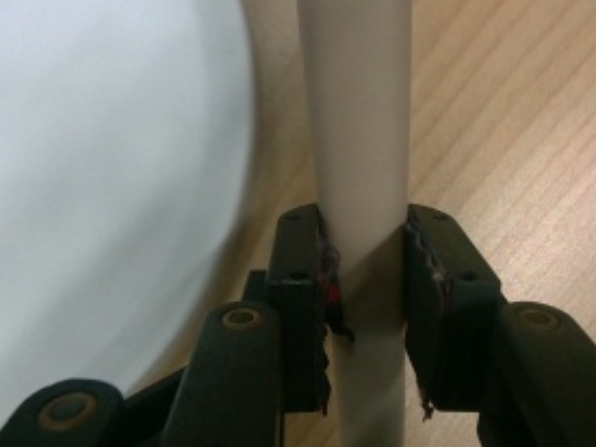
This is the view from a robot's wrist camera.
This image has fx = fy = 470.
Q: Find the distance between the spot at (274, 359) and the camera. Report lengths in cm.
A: Looks like 6.4 centimetres.
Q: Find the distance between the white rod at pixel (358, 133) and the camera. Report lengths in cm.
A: Looks like 8.0 centimetres.
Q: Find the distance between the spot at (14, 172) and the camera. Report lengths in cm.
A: Looks like 12.9 centimetres.
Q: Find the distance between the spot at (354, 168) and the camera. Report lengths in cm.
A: Looks like 8.3 centimetres.
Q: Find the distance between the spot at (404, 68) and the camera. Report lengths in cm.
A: Looks like 7.7 centimetres.
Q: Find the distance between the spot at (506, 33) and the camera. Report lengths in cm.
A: Looks like 13.3 centimetres.
